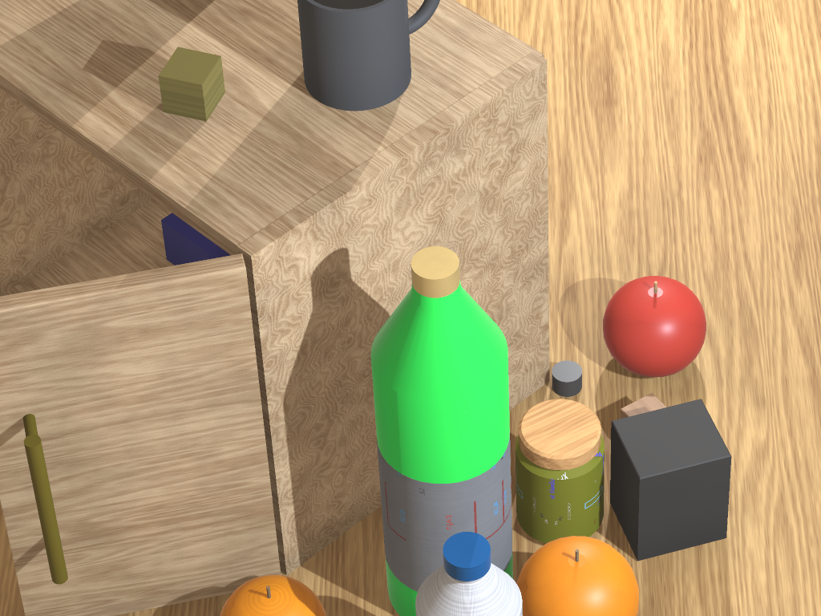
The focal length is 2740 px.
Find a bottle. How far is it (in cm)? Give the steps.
Location: (440, 427)
Endpoints: (377, 434), (509, 425)
Size in pixels = √((509 − 377)² + (434 − 425)²) = 132 px
Real size ≈ 8.6 cm
Distance from the camera = focal length × real size / size in pixels = 2740 × 8.6 / 132 = 178.5 cm
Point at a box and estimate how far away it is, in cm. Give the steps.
Location: (669, 479)
Endpoints: (653, 410), (687, 547)
Size in pixels = √((687 − 653)² + (547 − 410)²) = 141 px
Real size ≈ 10.3 cm
Distance from the camera = focal length × real size / size in pixels = 2740 × 10.3 / 141 = 200.2 cm
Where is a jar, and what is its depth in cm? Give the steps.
Location: (560, 471)
Endpoints: (560, 399), (560, 537)
Size in pixels = 537 − 399 = 138 px
Real size ≈ 9.9 cm
Distance from the camera = focal length × real size / size in pixels = 2740 × 9.9 / 138 = 196.6 cm
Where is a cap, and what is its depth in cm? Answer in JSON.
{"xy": [567, 378], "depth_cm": 203.8}
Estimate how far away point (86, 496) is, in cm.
182.2
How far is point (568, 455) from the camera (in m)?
1.877
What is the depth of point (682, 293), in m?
2.025
